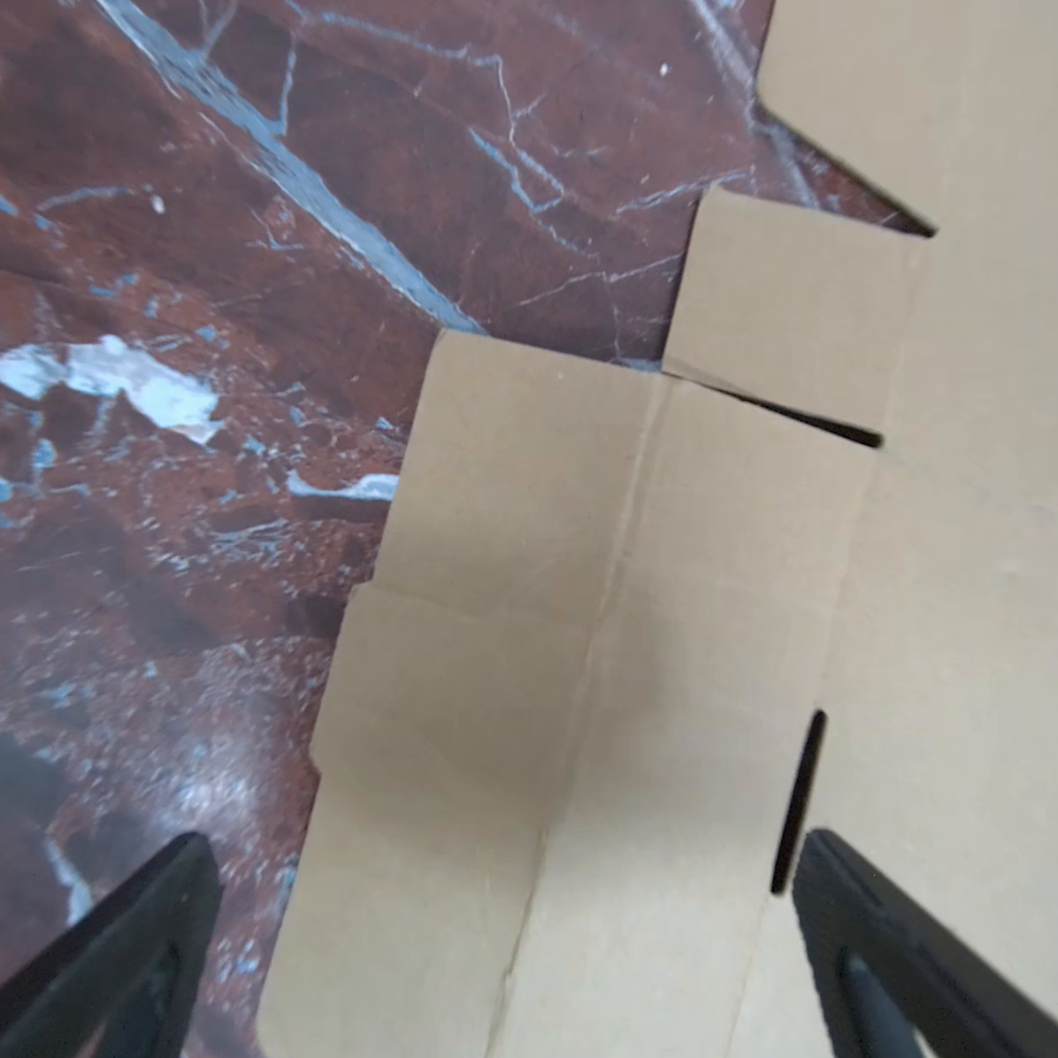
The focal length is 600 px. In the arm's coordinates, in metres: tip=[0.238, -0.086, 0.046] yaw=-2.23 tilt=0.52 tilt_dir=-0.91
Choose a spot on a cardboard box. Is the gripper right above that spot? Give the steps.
Cardboard box: pixel (1054, 591)
Spot straight below the gripper: (482, 774)
Offset right in the image ≈ 0.141 m
Offset up in the image ≈ 0.037 m
Image right, in the arm's axes = (cos(yaw), sin(yaw)) = (cos(-2.23), sin(-2.23)) = (-0.612, -0.790)
Image up, in the arm's axes = (-sin(yaw), cos(yaw)) = (0.790, -0.612)
Move = offset right × image right + offset up × image up = 0.141 × (-0.612, -0.790) + 0.037 × (0.790, -0.612) = (-0.057, -0.134) m
New position = tip + move = (0.238, -0.086) + (-0.057, -0.134) = (0.181, -0.220) m
Distance to move = √((-0.057)² + (-0.134)²) = 0.146 m
Lined up (within 0.02 m)? 0.146 ≥ 0.02, so no
